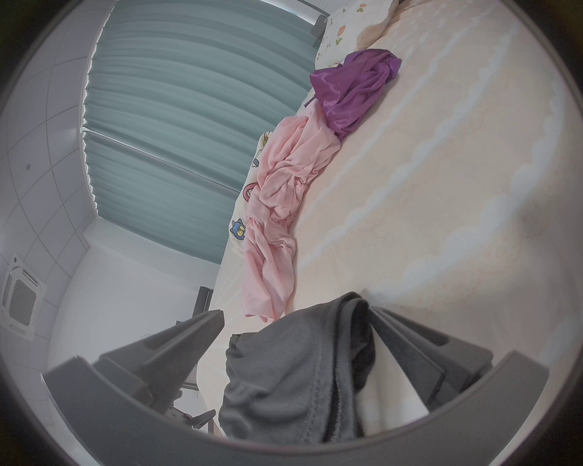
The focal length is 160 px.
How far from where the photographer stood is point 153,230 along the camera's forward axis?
1999mm

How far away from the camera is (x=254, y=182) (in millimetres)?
268

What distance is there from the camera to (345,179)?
0.18 meters

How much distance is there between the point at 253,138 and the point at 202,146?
0.52 m

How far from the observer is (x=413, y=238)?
0.09 metres

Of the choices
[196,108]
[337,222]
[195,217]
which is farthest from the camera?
[195,217]

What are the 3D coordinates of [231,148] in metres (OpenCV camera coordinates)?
(-0.572, -0.811, 1.339)

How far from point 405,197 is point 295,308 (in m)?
0.16

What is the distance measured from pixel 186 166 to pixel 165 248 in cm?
165.2

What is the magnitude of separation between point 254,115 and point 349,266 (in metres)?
1.50

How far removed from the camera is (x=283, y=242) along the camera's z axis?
23.5cm

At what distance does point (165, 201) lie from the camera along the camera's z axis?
1.68 metres

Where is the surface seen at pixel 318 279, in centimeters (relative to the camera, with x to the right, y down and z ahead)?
(2.9, 4.8, 16.1)

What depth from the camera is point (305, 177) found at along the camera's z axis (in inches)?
9.92

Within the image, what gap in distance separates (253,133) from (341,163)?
54.77 inches

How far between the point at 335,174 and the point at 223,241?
7.667ft

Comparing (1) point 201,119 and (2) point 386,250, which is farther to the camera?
(1) point 201,119

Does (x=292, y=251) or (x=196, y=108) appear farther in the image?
(x=196, y=108)

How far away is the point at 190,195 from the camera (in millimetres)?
1657

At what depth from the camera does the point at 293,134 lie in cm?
21.0

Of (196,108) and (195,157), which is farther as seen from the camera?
(195,157)

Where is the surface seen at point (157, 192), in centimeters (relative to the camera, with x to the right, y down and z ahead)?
(-168.3, -51.4, 157.2)

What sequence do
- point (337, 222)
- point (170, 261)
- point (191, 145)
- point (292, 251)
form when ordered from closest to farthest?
point (337, 222) < point (292, 251) < point (191, 145) < point (170, 261)
